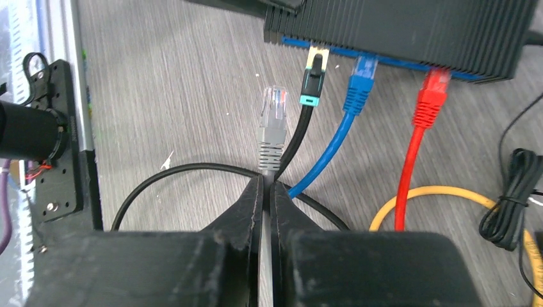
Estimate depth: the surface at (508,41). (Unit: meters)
About 0.140 metres.

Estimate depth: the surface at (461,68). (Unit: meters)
About 0.146 metres.

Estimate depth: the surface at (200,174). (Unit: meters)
About 0.267 metres.

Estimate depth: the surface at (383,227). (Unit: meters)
About 0.203 metres.

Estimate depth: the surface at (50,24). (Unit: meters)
About 0.384 metres.

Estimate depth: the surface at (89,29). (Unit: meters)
About 0.356 metres.

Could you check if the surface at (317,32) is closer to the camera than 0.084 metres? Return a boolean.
False

